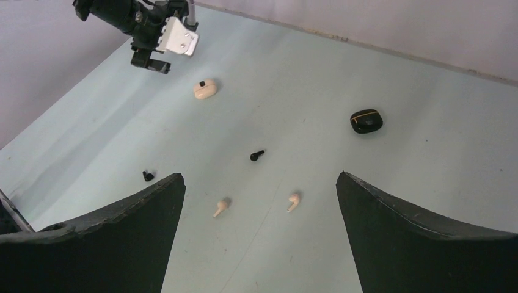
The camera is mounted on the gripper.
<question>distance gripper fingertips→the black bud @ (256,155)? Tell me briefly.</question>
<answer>Around 34.4 cm to the black bud @ (256,155).</answer>
